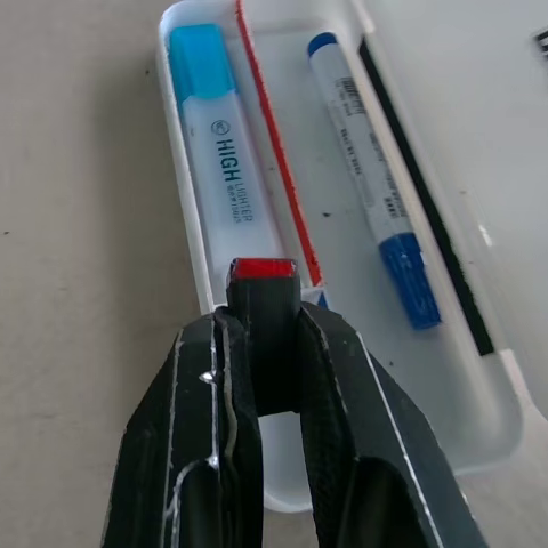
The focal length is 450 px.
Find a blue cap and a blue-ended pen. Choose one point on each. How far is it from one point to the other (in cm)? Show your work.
Blue cap: pixel (399, 250), depth ≈ 15.9 cm
Blue-ended pen: pixel (369, 168), depth ≈ 17.6 cm
Gap in the image plane ≈ 3.3 cm
Depth gap = 17.6 - 15.9 = 1.7 cm
Distance = sqrt(gap in the image plane^2 + depth gap^2) = sqrt(3.3^2 + 1.7^2) = 3.7 cm
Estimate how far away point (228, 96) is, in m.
0.178
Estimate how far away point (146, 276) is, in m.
0.165
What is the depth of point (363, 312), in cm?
16.0
